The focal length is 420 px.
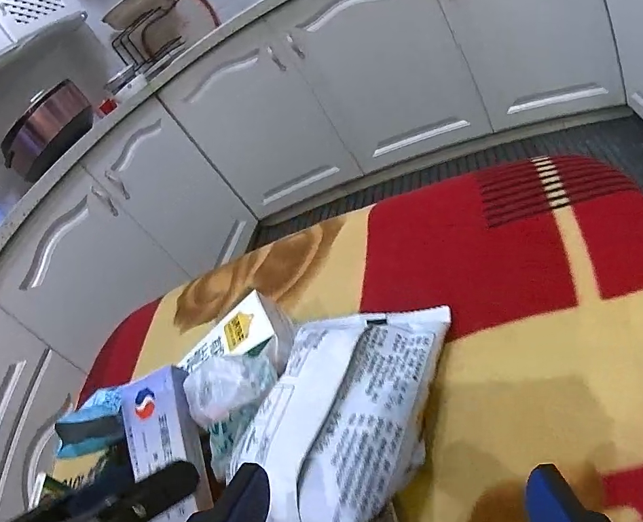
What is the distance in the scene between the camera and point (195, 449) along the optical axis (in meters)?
0.19

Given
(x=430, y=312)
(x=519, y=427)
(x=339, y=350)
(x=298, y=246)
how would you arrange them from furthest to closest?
1. (x=298, y=246)
2. (x=430, y=312)
3. (x=339, y=350)
4. (x=519, y=427)

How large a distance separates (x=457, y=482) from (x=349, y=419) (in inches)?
2.07

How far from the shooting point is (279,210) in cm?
157.9

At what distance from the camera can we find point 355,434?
0.503ft

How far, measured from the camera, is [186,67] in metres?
1.22

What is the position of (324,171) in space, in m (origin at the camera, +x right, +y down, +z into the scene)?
(0.003, -0.315, 1.448)

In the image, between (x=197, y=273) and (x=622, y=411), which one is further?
(x=197, y=273)

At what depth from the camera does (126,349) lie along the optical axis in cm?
42.3

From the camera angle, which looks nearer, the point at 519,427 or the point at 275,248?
the point at 519,427

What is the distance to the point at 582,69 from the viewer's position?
1002mm

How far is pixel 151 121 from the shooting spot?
1.25 meters

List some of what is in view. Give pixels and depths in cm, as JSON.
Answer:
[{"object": "white printed bag", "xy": [354, 423], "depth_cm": 15.7}]

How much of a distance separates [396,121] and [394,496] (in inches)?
49.86

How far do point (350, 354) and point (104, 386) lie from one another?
34.6 centimetres

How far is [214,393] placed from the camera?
195 mm

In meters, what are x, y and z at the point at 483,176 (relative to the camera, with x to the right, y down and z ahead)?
(0.113, -0.065, 0.285)

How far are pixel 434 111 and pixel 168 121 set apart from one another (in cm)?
86.3
